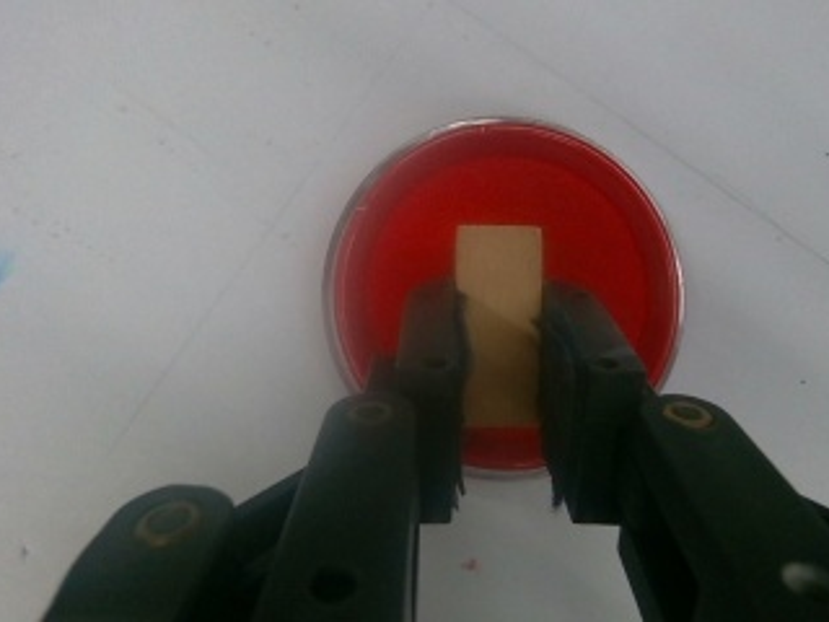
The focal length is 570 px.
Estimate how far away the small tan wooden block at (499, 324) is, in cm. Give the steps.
Physical size ≈ 3.4 cm
Edges: (499, 226), (499, 426)
Apparent size = 426 - 226 = 200 px
Distance = focal length × physical size / apparent size = 570 × 3.4 / 200 = 9.7 cm
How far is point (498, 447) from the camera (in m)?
0.12
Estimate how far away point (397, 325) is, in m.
0.12
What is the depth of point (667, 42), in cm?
14.6
